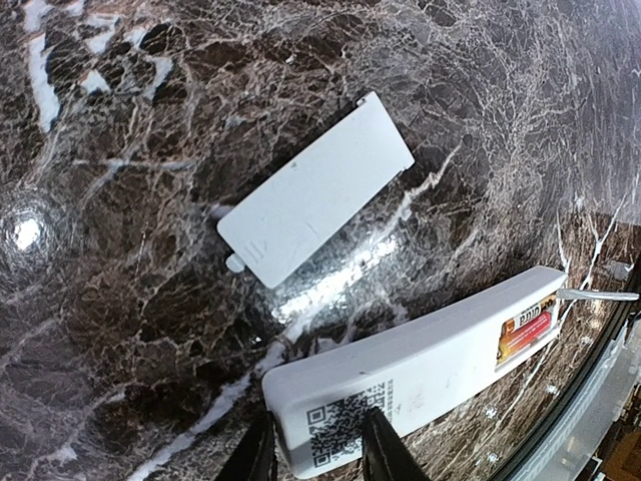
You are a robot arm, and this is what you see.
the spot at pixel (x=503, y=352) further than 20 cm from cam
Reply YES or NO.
NO
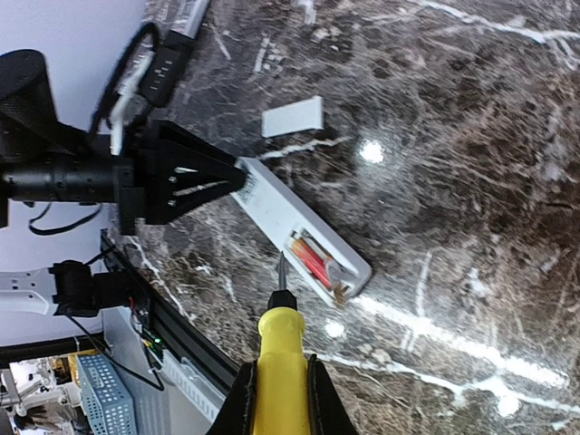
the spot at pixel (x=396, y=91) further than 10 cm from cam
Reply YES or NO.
YES
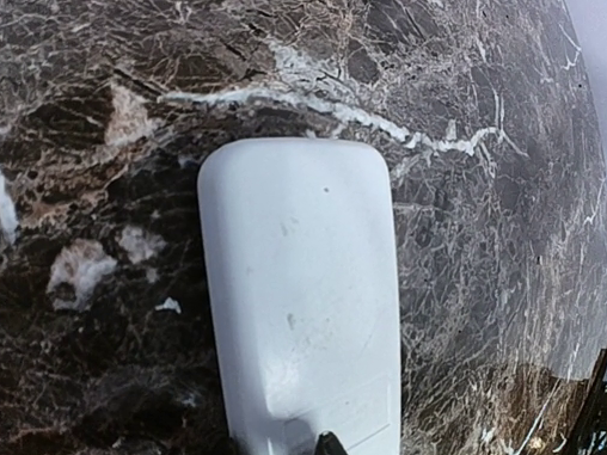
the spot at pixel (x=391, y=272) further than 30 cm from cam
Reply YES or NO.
NO
